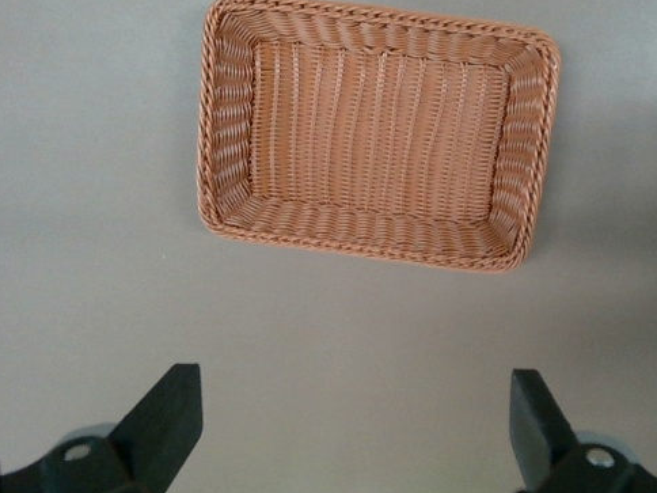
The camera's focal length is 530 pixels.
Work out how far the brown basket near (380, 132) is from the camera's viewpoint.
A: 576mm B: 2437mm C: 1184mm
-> A
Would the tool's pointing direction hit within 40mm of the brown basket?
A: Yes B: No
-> B
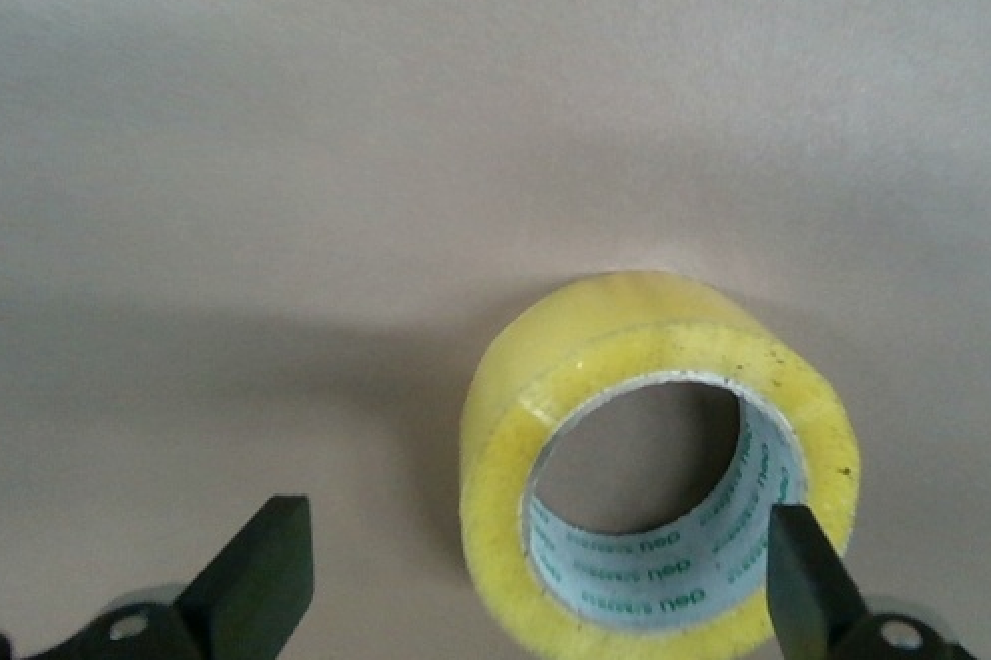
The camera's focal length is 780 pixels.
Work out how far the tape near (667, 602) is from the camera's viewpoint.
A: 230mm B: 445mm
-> A
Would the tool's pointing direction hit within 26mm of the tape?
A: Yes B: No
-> B
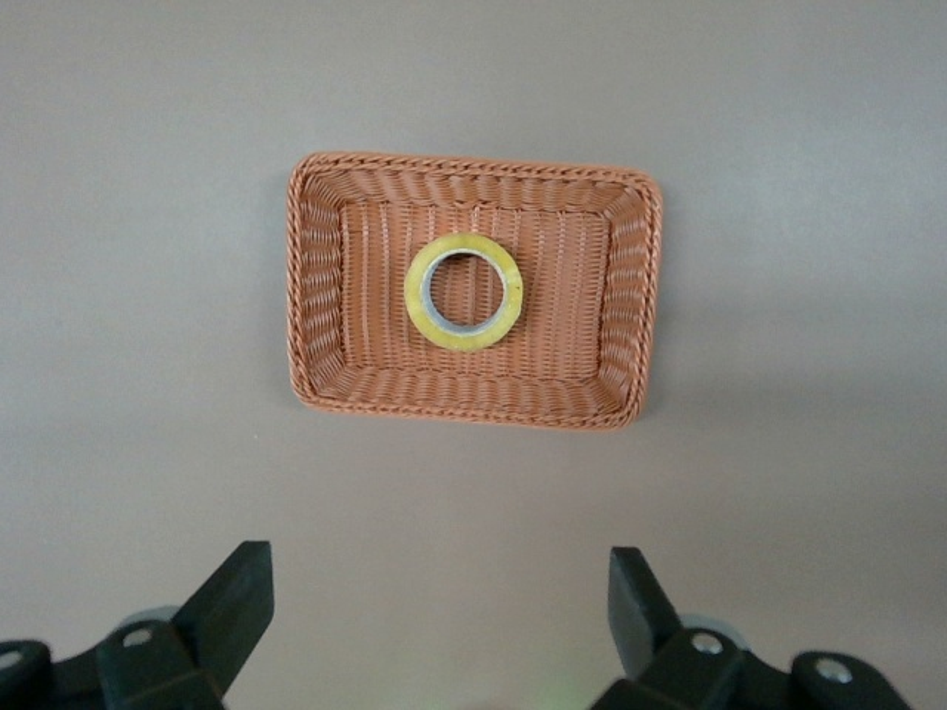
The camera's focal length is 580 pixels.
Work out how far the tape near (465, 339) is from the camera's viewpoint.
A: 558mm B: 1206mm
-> A
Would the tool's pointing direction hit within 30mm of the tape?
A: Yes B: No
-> B
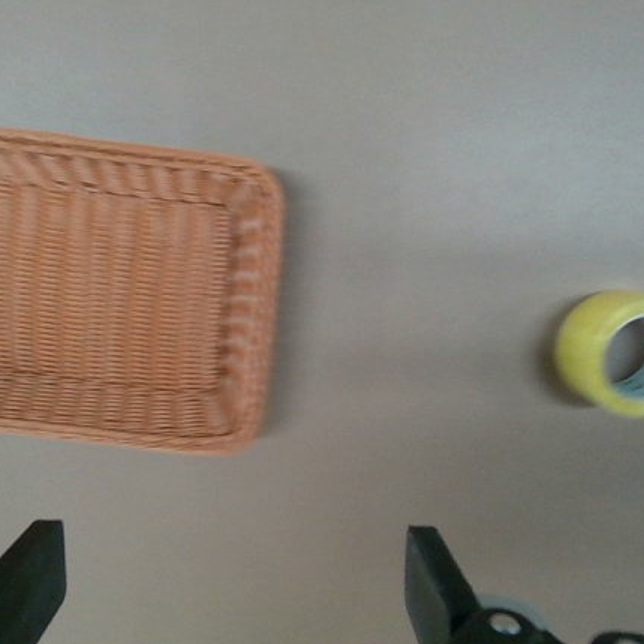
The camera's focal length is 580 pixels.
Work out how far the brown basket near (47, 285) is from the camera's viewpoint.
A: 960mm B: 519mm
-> B
